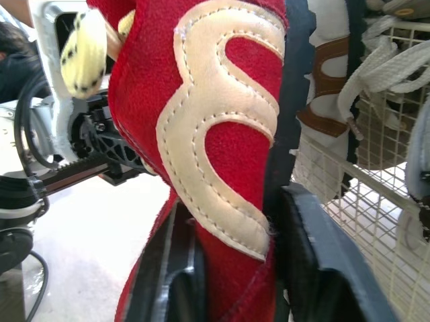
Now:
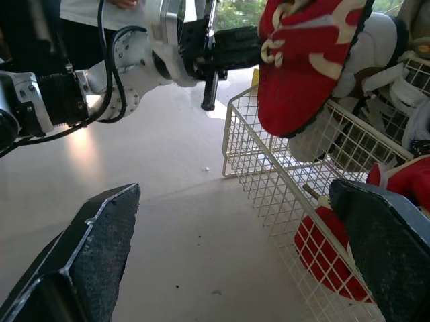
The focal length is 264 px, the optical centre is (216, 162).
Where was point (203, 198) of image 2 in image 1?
hidden
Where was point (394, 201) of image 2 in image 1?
on the gripper
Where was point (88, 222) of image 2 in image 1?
on the gripper
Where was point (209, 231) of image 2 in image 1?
hidden
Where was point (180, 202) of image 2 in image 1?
hidden
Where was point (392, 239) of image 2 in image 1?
on the gripper
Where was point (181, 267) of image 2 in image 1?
out of view
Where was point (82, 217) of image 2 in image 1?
on the gripper
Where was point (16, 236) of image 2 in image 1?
out of view
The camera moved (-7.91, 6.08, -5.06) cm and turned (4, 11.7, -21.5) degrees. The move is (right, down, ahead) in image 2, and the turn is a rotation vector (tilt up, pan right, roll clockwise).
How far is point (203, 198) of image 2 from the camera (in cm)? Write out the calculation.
Same point in image 1: hidden, so can't triangulate
Estimated depth ≈ 31.2 cm
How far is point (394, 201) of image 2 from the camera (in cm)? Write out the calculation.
Same point in image 1: it moves with the camera, so can't triangulate
Estimated depth ≈ 7.1 cm
